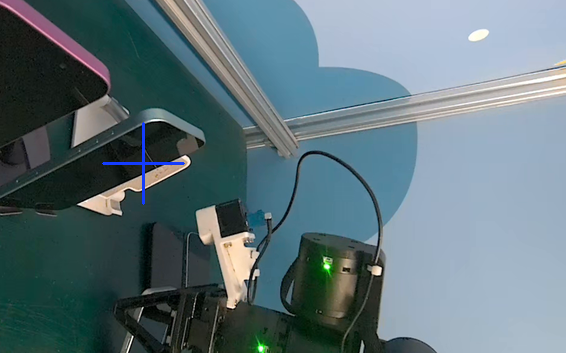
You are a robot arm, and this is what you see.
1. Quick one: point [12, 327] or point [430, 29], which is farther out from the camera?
Point [430, 29].
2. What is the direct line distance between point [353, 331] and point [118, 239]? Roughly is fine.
25 cm.
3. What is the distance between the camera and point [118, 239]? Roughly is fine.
41 cm.
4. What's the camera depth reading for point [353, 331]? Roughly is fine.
32 cm.
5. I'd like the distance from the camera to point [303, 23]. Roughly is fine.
58 cm.
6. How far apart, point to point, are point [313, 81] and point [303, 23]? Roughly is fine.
15 cm.
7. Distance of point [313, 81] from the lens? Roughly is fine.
72 cm.
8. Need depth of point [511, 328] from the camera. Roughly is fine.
69 cm.
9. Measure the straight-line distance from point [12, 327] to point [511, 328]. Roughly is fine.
70 cm.
